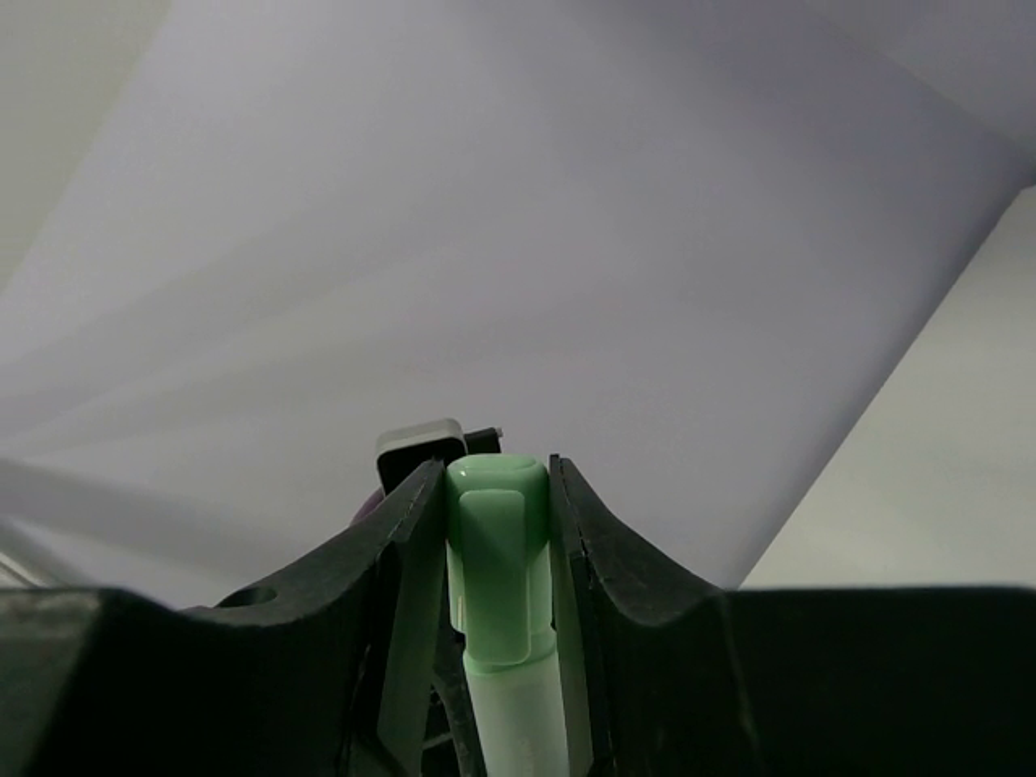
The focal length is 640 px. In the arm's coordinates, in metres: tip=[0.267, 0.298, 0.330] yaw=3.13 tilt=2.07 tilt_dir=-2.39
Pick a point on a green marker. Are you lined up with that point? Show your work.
Green marker: at (497, 559)
Going straight down, the gripper lands at: (498, 475)
Gap right in the picture ~ -0.014 m
Gap up in the picture ~ -0.006 m
Picture right, in the arm's axes = (cos(yaw), sin(yaw)) = (cos(3.13), sin(3.13)) = (-1.000, 0.012)
Picture up, in the arm's axes = (-sin(yaw), cos(yaw)) = (-0.012, -1.000)
Move = gap right * picture right + gap up * picture up = -0.014 * (-1.000, 0.012) + (-0.006) * (-0.012, -1.000) = (0.014, 0.006) m
New position = tip + move = (0.267, 0.298) + (0.014, 0.006) = (0.281, 0.304) m
Distance to move = sqrt(0.014**2 + 0.006**2) = 0.015 m
Lined up (within 0.02 m)? 0.015 < 0.02, so yes
